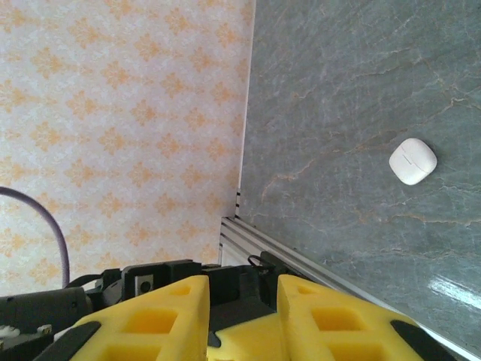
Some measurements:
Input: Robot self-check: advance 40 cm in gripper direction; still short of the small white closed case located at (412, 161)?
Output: nope
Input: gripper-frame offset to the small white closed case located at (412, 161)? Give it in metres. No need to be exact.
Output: 0.18 m to the right, 0.05 m down, 0.23 m forward
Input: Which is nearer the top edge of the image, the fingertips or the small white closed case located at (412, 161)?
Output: the small white closed case located at (412, 161)
